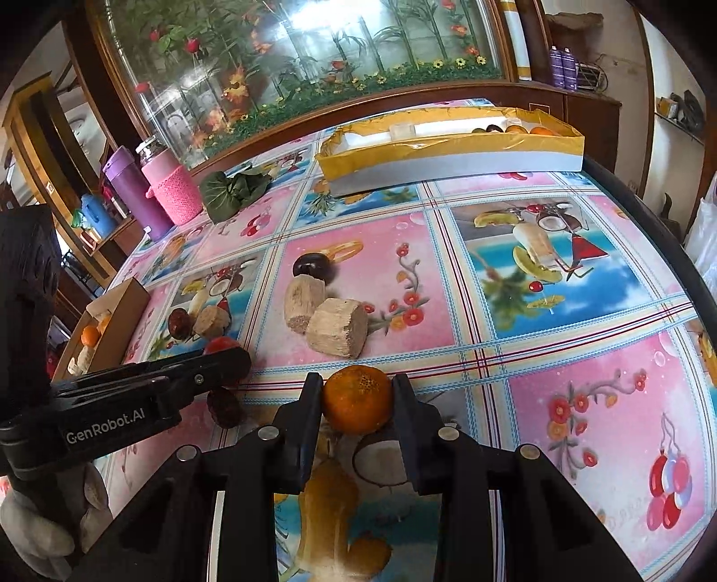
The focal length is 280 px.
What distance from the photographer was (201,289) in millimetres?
247

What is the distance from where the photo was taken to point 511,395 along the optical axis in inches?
4.26

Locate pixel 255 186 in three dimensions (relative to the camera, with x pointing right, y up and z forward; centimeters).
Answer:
(-15.3, 19.1, 37.7)

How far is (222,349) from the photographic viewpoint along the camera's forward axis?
0.490 feet

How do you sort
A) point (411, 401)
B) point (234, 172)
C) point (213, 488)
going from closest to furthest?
point (213, 488) → point (411, 401) → point (234, 172)

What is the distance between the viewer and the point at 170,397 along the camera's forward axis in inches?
3.49

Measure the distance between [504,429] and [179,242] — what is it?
0.480 m

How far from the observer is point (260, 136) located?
103.5 centimetres

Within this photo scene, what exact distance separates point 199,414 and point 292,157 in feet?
1.436

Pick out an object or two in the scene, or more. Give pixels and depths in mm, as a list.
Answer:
- orange [356,399]: 105 mm

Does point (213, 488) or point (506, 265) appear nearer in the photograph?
point (213, 488)

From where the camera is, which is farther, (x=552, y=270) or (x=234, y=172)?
(x=234, y=172)

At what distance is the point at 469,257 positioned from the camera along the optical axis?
16.9cm

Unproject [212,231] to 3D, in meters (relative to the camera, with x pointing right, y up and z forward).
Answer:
(-0.202, 0.111, 0.344)

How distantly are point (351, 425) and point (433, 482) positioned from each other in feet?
0.164

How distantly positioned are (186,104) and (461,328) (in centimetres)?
160.2

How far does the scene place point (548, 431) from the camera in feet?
0.297

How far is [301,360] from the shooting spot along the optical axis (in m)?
0.158
